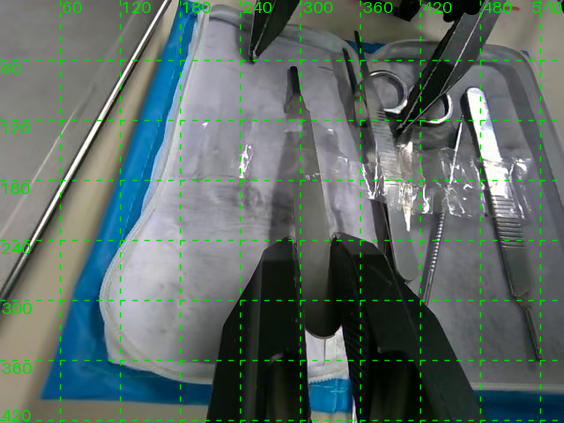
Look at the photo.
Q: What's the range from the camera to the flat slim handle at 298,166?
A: 12.6cm.
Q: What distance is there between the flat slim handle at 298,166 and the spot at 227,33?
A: 9.2cm.
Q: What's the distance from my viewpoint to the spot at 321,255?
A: 9.4cm.
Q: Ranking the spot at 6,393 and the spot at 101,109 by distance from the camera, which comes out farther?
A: The spot at 101,109.
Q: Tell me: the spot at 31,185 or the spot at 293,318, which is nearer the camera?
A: The spot at 293,318.
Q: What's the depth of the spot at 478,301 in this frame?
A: 11.5cm.
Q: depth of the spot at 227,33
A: 17.1cm.
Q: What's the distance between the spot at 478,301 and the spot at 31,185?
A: 17.1cm.
